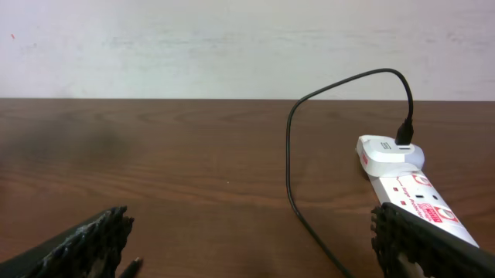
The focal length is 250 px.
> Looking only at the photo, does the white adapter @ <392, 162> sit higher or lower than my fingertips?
higher
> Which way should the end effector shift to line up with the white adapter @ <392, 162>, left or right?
right
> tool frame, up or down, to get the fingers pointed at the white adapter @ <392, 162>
down
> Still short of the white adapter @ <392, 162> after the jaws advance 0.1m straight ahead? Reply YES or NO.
YES
